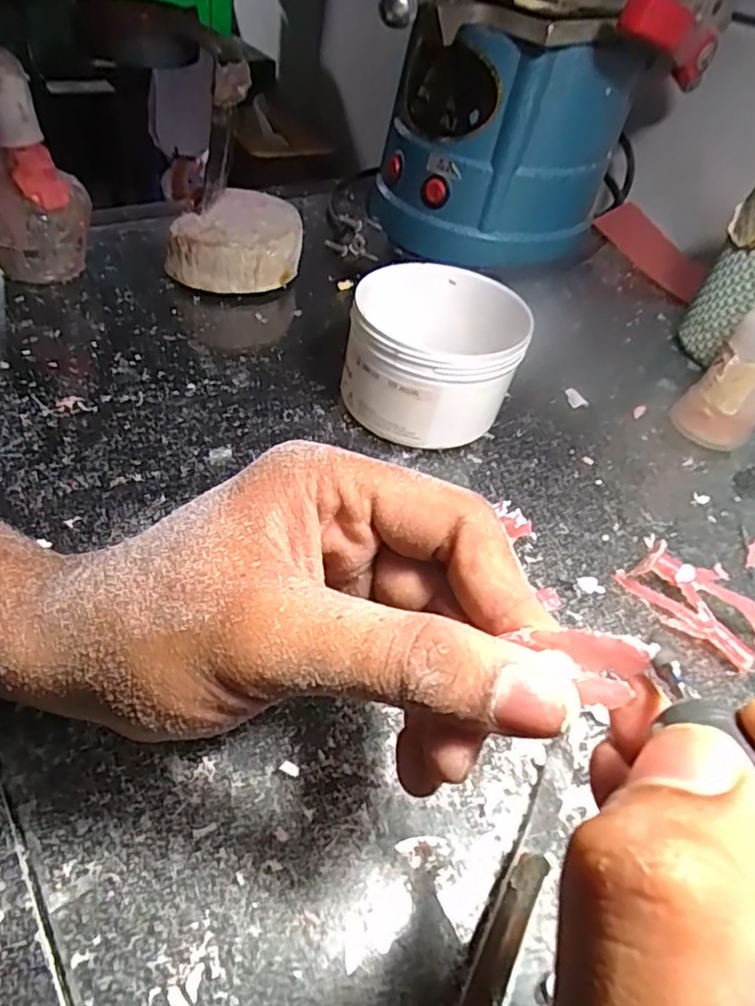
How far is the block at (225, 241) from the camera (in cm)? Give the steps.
Endpoints: (167, 241), (303, 241)
Actual size ≈ 9.6 cm
Apparent size = 303 − 167 = 136 px
Focal length ≈ 620 px
Depth = focal length × actual size ÷ apparent size = 620 × 9.6 ÷ 136 = 43.8 cm
